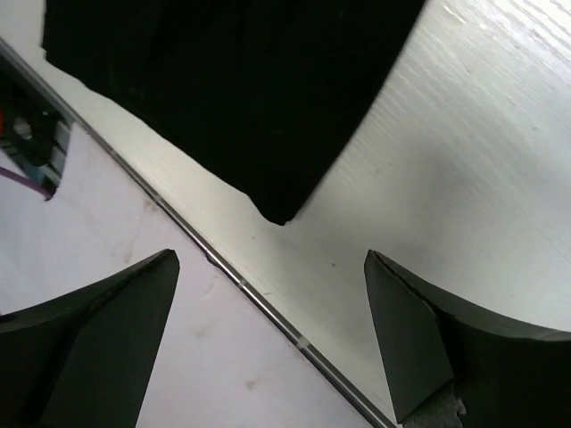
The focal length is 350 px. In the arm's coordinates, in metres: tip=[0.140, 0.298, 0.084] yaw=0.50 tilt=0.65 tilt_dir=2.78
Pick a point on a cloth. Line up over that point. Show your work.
Cloth: pixel (260, 86)
Going straight down, the gripper lands at: (330, 203)
Gap right in the image ≈ -0.043 m
Gap up in the image ≈ 0.066 m
Image right, in the arm's axes = (cos(yaw), sin(yaw)) = (cos(0.50), sin(0.50)) = (0.878, 0.479)
Image up, in the arm's axes = (-sin(yaw), cos(yaw)) = (-0.479, 0.878)
Move = gap right * image right + gap up * image up = -0.043 * (0.878, 0.479) + 0.066 * (-0.479, 0.878) = (-0.069, 0.037) m
Goal = tip + move = (0.140, 0.298) + (-0.069, 0.037) = (0.071, 0.335) m
Distance to move = sqrt((-0.069)^2 + 0.037^2) = 0.078 m
Lined up already (within 0.02 m)? 0.078 >= 0.02, so no
